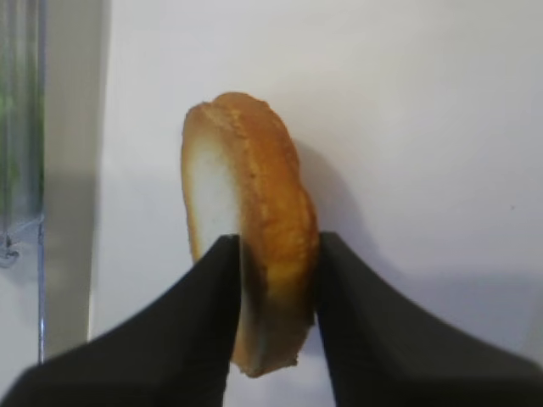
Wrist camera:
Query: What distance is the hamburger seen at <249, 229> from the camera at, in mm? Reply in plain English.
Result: Relative to the camera, the hamburger seen at <249, 229> sits at a depth of 115 millimeters.
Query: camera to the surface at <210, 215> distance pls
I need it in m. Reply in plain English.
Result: The depth of the surface at <210, 215> is 0.145 meters.
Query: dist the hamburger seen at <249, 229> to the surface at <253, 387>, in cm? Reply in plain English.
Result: A string stretched from the hamburger seen at <249, 229> to the surface at <253, 387> would measure 13.1 centimeters.
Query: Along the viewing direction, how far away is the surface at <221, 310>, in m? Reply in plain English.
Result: The surface at <221, 310> has a depth from the camera of 0.092 meters.
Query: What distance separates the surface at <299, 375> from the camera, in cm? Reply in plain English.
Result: Relative to the camera, the surface at <299, 375> sits at a depth of 20.1 centimeters.
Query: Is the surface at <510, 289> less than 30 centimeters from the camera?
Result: yes
